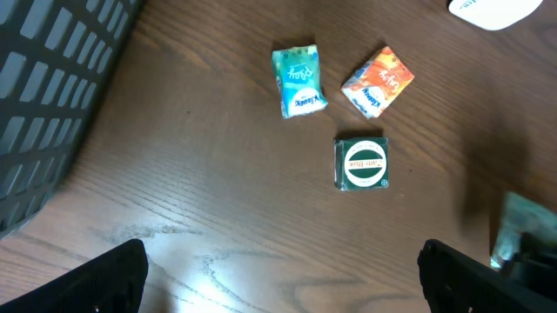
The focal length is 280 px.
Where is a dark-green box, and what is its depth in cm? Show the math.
Pixel: (360, 152)
Opposite edges: (335, 164), (388, 163)
Size in the image = √((388 − 335)² + (164 − 163)²) = 53 px
Real size ≈ 6.5 cm
Depth = focal length × real size / size in the image = 280 × 6.5 / 53 = 34.3 cm
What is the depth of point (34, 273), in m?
0.307
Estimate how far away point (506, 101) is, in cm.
40.5
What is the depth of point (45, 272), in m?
0.309
